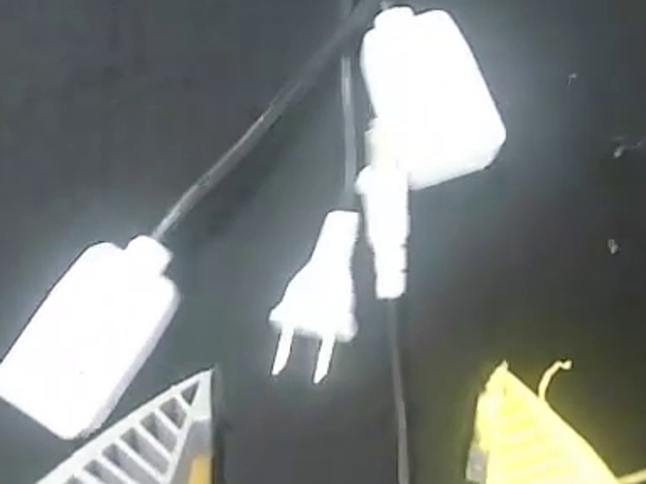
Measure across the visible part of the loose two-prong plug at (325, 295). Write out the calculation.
True span ≈ 2.1 cm
Endpoints: (284, 294), (355, 296)
Span in the image = sqrt((355 - 284)^2 + (296 - 294)^2) = 71 px
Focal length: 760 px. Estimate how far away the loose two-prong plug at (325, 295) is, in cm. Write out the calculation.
Depth = focal length * true span / span in the image = 760 * 2.1 / 71 = 22.5 cm
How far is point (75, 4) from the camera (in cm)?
24.9
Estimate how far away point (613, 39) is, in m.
0.250
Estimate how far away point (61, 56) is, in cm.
24.5
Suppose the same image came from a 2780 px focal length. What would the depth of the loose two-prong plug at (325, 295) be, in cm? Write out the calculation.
Depth = focal length * true span / span in the image = 2780 * 2.1 / 71 = 82.2 cm
